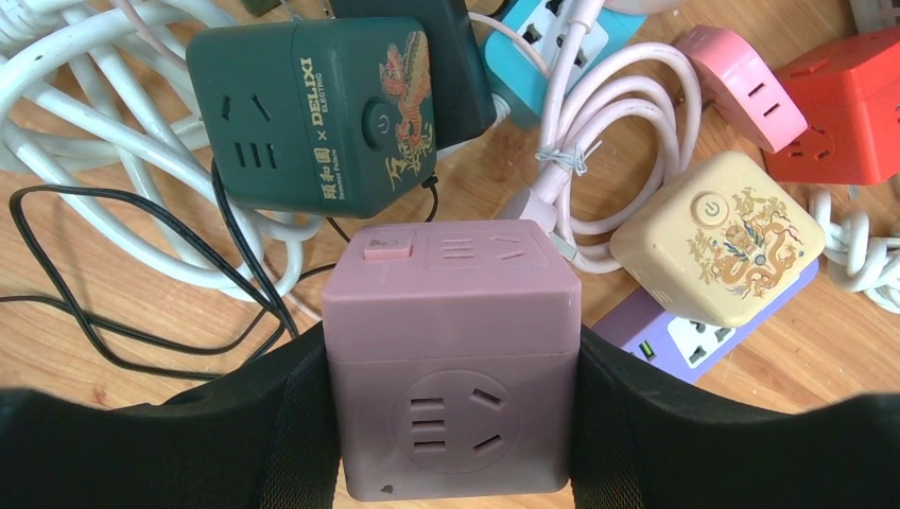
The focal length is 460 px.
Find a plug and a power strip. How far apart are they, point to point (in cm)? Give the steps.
Plug: at (451, 296), depth ≈ 9.5 cm
Power strip: at (682, 345), depth ≈ 24.3 cm
Difference across the image ≈ 12.7 cm
Depth difference = 24.3 − 9.5 = 14.8 cm
Straight-line distance = √(difference across the image² + depth difference²) = √(12.7² + 14.8²) = 19.5 cm
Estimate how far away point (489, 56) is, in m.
0.19
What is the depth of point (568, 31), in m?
0.18
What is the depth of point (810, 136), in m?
0.23
